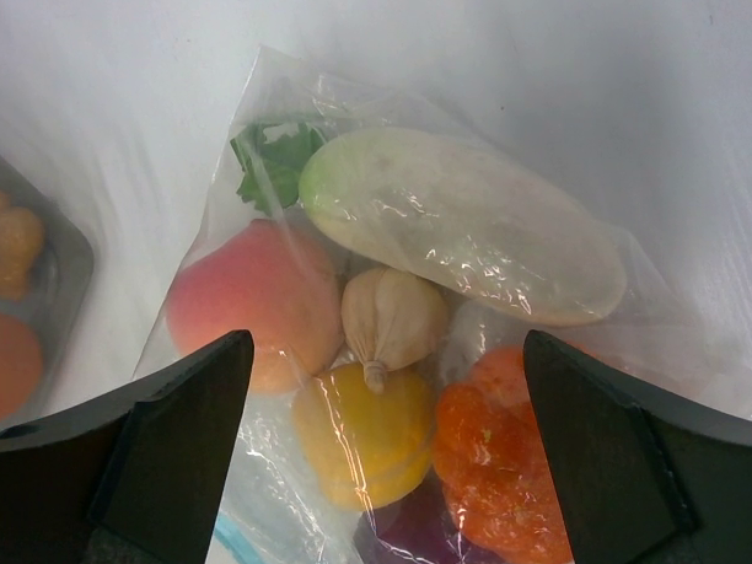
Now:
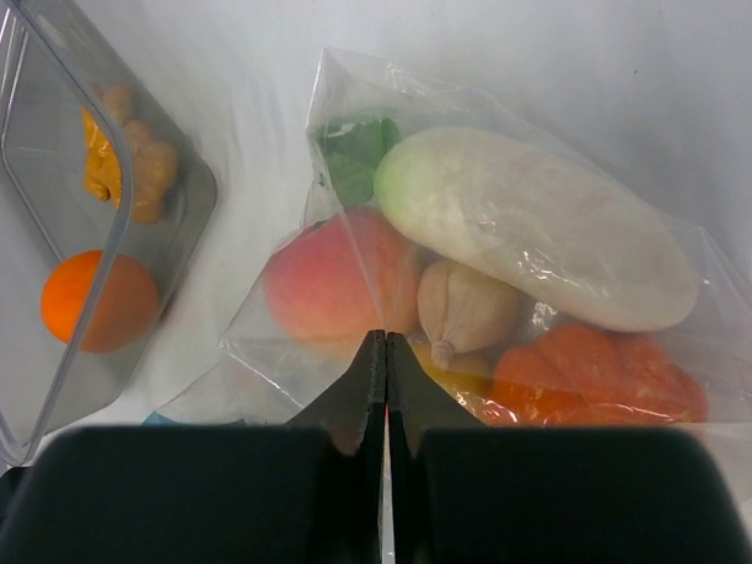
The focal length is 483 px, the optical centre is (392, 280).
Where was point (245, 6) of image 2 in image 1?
[97, 55]
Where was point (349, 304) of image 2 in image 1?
hidden
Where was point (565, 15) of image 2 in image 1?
[426, 54]
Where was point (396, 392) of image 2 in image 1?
on the gripper
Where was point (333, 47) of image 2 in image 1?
[200, 95]
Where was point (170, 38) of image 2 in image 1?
[14, 91]
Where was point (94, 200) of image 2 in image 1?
out of view
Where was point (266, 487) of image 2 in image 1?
on the gripper
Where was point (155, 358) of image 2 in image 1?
hidden
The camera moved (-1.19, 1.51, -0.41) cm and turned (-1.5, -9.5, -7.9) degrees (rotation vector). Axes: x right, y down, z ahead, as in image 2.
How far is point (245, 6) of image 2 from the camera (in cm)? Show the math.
Same point in image 1: (97, 55)
Lens distortion: small
With the camera's turn undone = (97, 55) rotated by (1.5, 9.5, 7.9) degrees = (226, 26)
Shift in y = 26 - 6 = 20 px
Pixels from centre = 26 - 280 = -254 px
Depth = (focal length * move down - pixels from centre * move ahead) / shift = (483 * 1.51 - (-254) * (-0.41)) / 20 = (729.33 - 104.14) / 20 = 625.19 / 20 = 31.3 cm
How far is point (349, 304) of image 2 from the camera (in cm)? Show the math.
Same point in image 1: hidden, so can't triangulate
Estimated depth: about 20.2 cm
